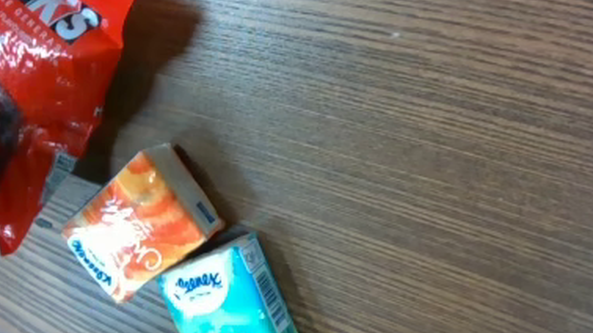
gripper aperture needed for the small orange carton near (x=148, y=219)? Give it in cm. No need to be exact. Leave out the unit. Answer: 5
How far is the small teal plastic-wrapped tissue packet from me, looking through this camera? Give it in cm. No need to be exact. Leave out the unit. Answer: 24
